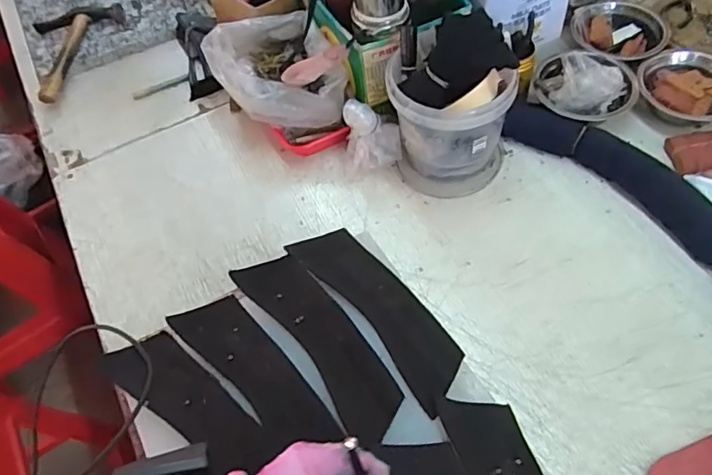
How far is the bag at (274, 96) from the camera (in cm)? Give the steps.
Endpoints: (209, 69), (345, 69)
Actual size ≈ 19.1 cm
Apparent size = 345 − 209 = 136 px
Focal length ≈ 530 px
Depth = focal length × actual size ÷ apparent size = 530 × 19.1 ÷ 136 = 74.4 cm
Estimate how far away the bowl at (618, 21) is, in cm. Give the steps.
Endpoints: (573, 14), (667, 45)
Actual size ≈ 15.7 cm
Apparent size = √((667 − 573)² + (45 − 14)²) = 99 px
Depth = focal length × actual size ÷ apparent size = 530 × 15.7 ÷ 99 = 84.1 cm
